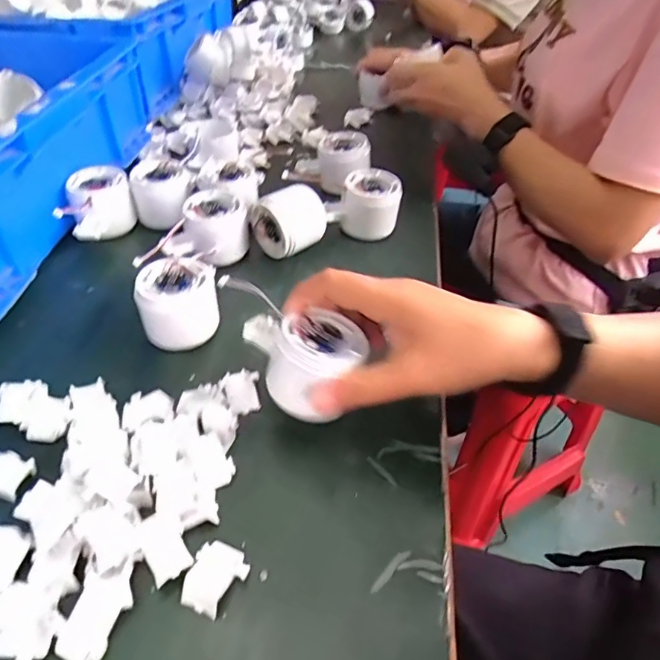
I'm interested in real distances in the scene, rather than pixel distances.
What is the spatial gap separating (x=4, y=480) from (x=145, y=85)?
519mm

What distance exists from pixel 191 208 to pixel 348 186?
0.500ft

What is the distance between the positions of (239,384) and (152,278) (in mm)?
107

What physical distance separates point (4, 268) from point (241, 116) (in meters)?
0.41

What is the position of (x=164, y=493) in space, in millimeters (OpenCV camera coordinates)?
(-98, 97, 295)

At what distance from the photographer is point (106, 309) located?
41.5 cm

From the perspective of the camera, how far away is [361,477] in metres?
0.35

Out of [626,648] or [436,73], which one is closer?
[626,648]

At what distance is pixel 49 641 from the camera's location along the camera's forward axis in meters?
0.25

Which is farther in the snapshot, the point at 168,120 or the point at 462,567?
the point at 168,120

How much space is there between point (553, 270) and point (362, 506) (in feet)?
1.47

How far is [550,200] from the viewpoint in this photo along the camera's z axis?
0.51 metres

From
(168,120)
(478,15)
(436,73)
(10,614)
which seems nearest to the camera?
(10,614)

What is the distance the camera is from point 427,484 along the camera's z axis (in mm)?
344

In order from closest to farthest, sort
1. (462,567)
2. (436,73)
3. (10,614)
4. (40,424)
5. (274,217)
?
(10,614)
(40,424)
(462,567)
(274,217)
(436,73)

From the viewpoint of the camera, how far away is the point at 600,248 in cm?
50.1

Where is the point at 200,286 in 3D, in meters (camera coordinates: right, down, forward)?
(-0.100, -0.033, 0.381)

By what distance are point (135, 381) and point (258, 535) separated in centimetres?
14.6

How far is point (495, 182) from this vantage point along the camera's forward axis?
0.56m

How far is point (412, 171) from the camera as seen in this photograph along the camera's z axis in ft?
2.73

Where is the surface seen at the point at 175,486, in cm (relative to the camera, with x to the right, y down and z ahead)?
(-9.3, 9.4, 29.8)

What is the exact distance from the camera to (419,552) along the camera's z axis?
335mm
